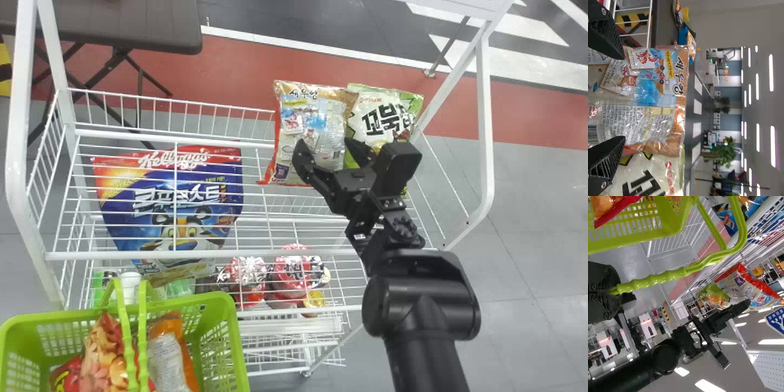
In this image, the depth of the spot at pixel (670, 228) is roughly 13 inches.
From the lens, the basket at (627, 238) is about 12 inches away.
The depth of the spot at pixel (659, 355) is 16 inches.
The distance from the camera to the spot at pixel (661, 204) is 13 inches.
